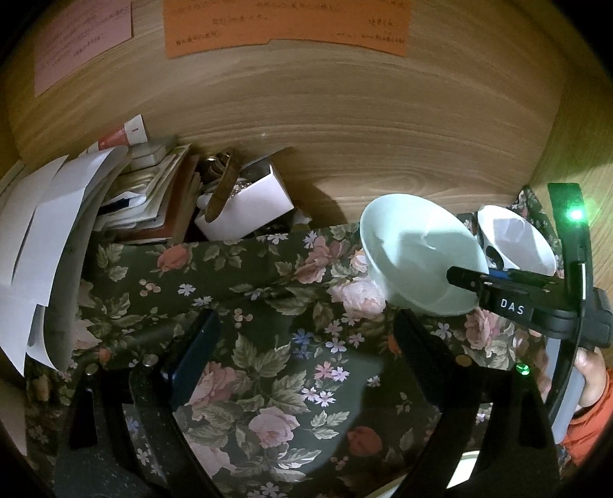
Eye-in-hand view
What distance separates point (425, 242) from the camera?
25.2 cm
what depth is point (450, 373) at
6.0 cm
How far away does point (254, 53) sit from the point where this was shot?
13.8 cm
Depth reading at point (251, 416)?
14.1 cm
Camera distance of point (252, 67)?
14.8 cm
